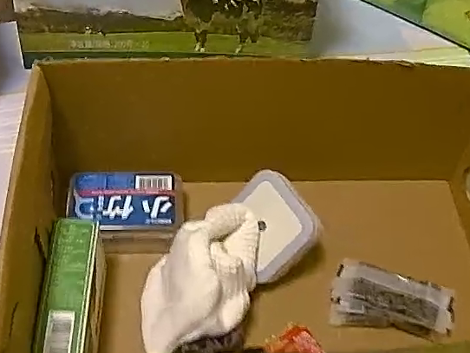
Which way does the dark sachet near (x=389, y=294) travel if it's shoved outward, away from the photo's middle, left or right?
right

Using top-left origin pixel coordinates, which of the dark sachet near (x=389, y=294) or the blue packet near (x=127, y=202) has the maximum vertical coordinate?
the dark sachet

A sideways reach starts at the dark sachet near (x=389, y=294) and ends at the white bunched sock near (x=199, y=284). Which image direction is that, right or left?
left

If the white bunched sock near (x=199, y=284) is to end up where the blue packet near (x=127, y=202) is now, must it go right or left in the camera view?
left

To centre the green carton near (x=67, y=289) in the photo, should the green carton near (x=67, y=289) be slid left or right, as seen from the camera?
right

